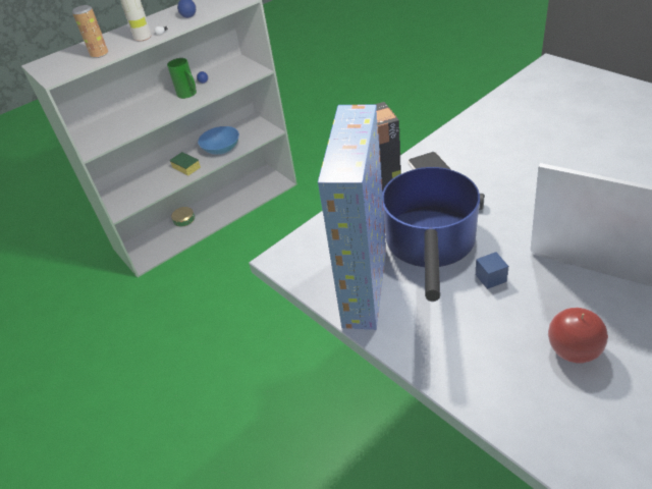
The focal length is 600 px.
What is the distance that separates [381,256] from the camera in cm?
102.0

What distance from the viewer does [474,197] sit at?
1.07 m

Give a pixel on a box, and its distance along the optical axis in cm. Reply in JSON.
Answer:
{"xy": [355, 214], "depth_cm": 80.3}

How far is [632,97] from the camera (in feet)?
4.47

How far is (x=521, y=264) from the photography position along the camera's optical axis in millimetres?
1036

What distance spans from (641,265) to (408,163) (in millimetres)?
511

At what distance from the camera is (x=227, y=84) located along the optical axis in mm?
2025

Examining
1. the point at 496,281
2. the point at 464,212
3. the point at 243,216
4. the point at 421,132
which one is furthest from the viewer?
the point at 421,132

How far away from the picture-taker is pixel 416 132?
2557mm

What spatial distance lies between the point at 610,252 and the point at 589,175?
16.8 cm

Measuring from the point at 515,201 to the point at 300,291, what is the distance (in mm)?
457

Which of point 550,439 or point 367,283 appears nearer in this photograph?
point 550,439

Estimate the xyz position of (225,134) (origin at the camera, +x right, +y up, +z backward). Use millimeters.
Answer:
(-371, 405, -2215)

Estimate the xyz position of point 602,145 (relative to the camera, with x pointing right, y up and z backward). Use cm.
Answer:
(57.7, 20.7, -124.9)

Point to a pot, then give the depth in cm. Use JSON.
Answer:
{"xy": [431, 208], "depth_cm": 116.4}

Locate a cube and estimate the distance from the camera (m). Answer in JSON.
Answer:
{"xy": [491, 270], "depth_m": 0.982}

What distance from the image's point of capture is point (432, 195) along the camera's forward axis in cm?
114.8

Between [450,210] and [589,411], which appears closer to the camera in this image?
[589,411]

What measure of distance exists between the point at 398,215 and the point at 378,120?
0.19 meters

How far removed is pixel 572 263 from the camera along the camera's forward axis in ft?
3.33
